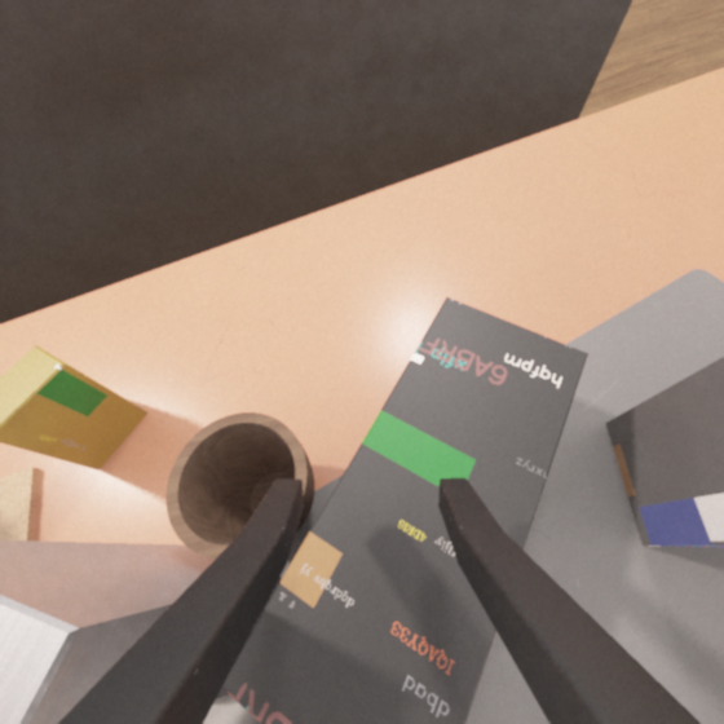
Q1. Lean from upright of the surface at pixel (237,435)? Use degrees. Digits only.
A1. 2

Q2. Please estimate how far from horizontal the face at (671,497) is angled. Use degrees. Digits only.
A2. 90

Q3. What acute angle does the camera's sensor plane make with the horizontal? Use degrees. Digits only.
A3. 28

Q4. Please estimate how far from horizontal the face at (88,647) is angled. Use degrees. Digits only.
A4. 90

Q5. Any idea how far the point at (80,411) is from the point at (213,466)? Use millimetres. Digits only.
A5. 77

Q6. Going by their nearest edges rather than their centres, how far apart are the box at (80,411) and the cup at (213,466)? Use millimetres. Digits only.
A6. 71

